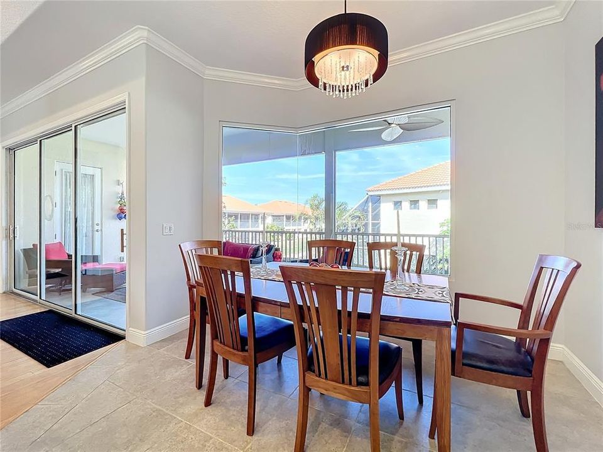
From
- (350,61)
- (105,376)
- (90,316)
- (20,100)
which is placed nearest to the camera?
(350,61)

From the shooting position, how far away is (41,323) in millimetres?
3281

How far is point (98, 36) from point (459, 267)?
429 centimetres

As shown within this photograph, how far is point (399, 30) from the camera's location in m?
2.71

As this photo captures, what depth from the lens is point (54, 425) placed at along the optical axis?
168 centimetres

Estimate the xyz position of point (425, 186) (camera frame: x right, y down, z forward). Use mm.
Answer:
(1717, -552, 3857)

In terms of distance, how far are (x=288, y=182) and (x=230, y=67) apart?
5.37 feet

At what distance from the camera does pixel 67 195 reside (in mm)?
3607

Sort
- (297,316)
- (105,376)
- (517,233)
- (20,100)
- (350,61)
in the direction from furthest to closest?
(20,100)
(517,233)
(105,376)
(350,61)
(297,316)

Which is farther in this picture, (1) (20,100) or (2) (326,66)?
(1) (20,100)

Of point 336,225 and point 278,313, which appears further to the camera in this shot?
point 336,225

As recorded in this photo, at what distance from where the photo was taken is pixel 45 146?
3.95 meters

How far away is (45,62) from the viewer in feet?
10.5

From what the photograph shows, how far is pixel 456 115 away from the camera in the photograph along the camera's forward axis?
9.40 feet

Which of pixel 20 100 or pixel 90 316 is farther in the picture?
pixel 20 100

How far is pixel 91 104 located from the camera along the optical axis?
10.2ft

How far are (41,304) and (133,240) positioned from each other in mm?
2516

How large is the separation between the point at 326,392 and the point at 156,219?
2.33 meters

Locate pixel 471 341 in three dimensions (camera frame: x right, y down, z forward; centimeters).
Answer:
(101, 68, 165)

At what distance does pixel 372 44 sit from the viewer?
155cm

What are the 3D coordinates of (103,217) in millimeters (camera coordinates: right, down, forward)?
(-2457, -105, 3455)

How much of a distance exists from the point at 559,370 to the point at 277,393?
2.31 metres

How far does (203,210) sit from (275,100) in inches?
69.4
